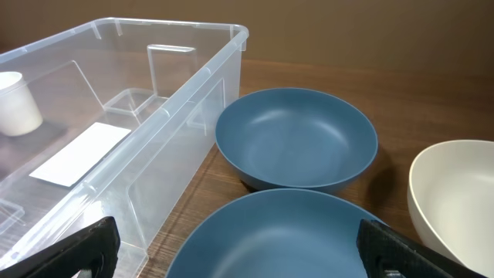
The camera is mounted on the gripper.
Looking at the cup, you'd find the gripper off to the right in this shot.
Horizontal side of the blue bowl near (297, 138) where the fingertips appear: left
